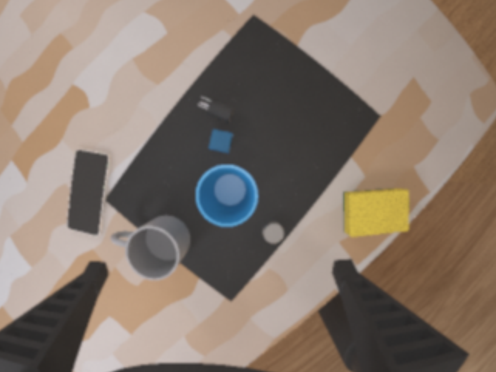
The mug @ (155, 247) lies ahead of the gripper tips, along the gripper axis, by 31 centimeters.
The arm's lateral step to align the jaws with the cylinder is 6 centimeters to the right.
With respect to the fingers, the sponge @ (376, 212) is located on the right.
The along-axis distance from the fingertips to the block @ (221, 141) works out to 34 centimeters.
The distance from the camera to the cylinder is 48 centimeters.
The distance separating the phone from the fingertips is 43 centimeters.
